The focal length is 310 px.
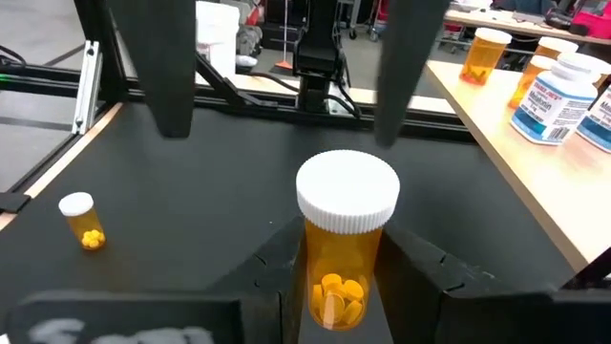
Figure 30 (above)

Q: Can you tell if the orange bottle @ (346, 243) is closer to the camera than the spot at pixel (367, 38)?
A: Yes
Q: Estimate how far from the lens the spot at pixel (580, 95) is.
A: 28.4 centimetres
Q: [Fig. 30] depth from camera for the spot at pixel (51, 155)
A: 42.8 centimetres
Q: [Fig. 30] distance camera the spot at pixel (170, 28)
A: 7.8 centimetres
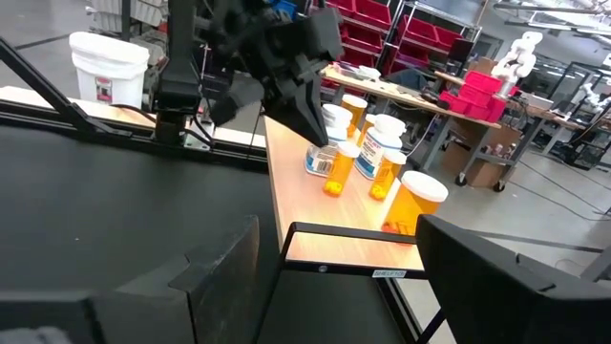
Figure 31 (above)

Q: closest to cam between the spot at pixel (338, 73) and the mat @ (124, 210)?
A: The mat @ (124, 210)
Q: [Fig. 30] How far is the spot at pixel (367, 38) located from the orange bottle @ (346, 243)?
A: 432.4 centimetres
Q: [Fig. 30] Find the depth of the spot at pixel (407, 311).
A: 7.4 centimetres
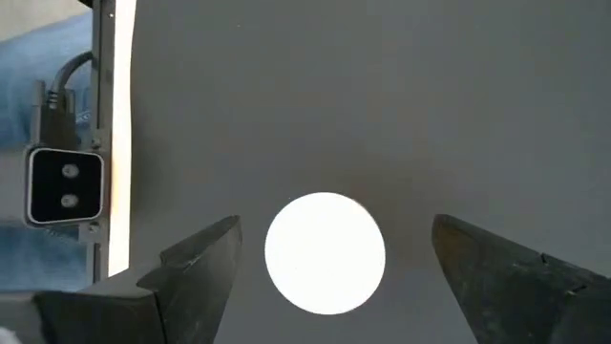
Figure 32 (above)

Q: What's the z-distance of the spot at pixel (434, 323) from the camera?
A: 16.9 centimetres
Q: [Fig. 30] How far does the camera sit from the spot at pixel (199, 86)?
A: 59.6 centimetres
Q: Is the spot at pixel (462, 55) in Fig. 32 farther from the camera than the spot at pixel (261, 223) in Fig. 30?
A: No
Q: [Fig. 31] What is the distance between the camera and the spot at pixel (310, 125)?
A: 33.7 centimetres
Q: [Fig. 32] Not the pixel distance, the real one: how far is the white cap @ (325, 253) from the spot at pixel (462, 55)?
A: 13.6 centimetres
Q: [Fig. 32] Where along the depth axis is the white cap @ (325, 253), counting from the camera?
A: 11.8 centimetres
